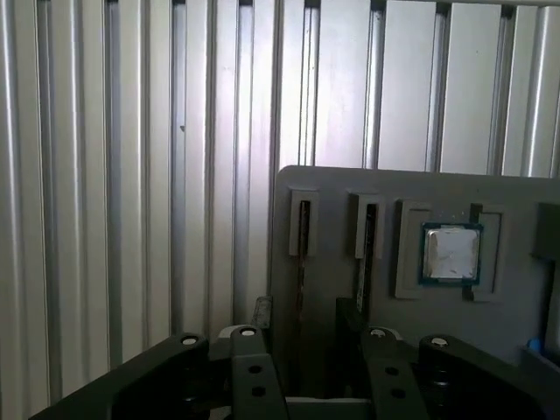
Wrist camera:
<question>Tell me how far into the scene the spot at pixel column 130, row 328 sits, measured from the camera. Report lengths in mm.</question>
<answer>It's roughly 222mm from the lens.</answer>
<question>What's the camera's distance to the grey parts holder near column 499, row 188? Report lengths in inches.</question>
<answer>Roughly 8.1in from the viewpoint.</answer>
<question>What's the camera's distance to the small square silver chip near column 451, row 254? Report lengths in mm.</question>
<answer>About 197mm from the camera.</answer>
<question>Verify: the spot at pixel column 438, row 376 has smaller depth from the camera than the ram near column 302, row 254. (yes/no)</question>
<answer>Yes</answer>
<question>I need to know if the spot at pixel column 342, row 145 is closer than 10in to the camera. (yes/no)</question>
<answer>Yes</answer>
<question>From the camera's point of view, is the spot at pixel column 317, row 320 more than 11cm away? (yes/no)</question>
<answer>Yes</answer>
